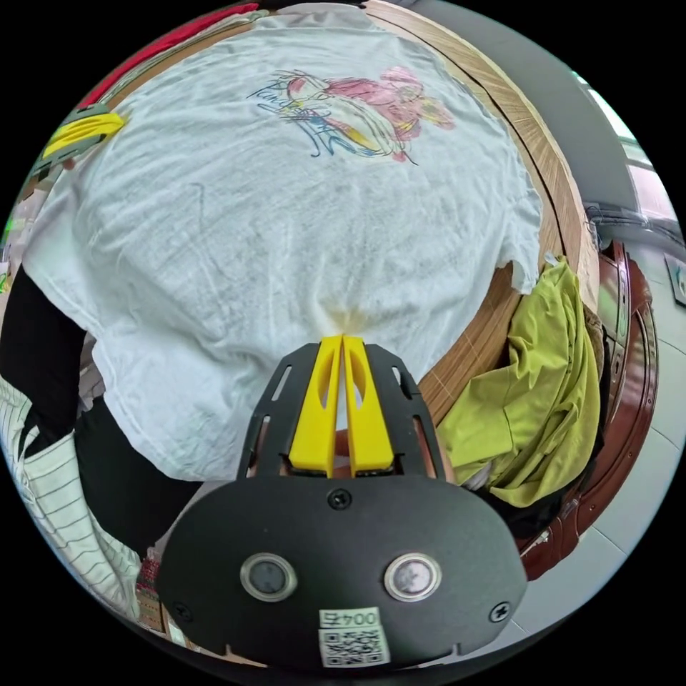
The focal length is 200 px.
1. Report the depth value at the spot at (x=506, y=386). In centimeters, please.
Around 27.8 cm.
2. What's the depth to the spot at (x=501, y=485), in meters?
Its depth is about 0.365 m.
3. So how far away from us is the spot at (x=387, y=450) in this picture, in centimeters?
The camera is 6.3 cm from the spot at (x=387, y=450).
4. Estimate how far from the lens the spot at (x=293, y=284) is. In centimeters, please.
The depth is 18.1 cm.
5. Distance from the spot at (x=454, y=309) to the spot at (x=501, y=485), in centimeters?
It comes to 52.4 cm.
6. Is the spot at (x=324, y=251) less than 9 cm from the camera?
No
